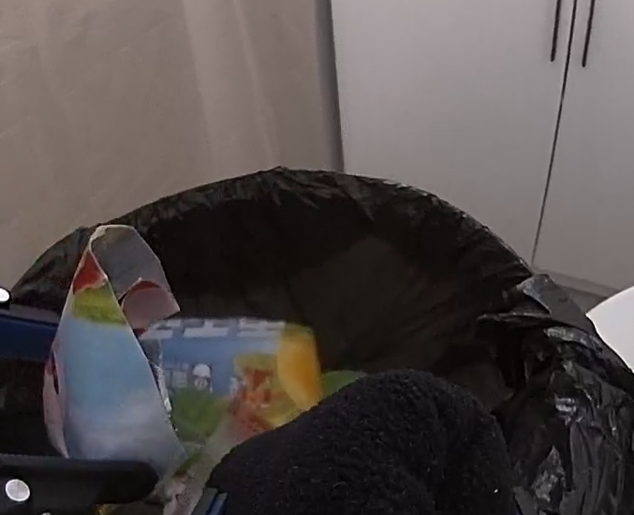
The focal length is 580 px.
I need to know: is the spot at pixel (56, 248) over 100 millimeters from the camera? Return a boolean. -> True
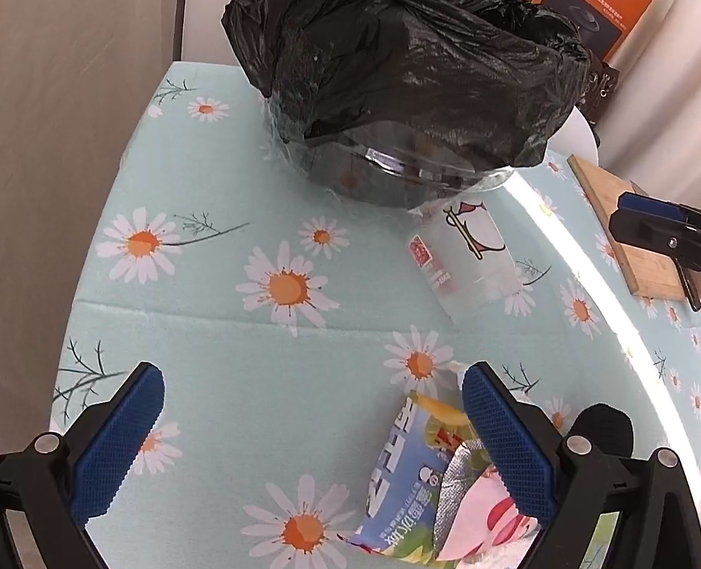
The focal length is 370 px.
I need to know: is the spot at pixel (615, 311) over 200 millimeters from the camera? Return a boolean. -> True
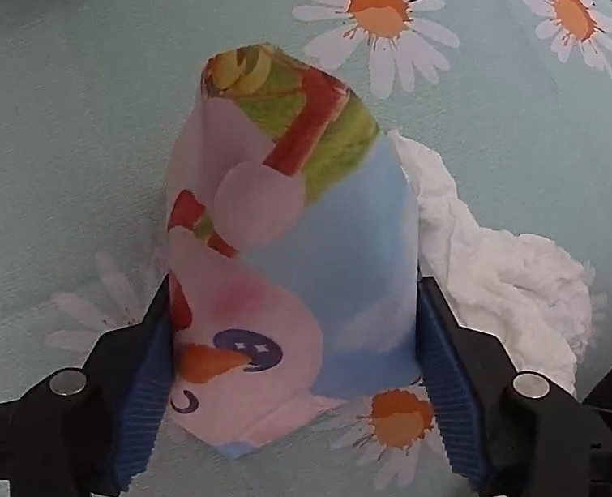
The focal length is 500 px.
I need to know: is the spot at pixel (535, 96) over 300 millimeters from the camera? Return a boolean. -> False
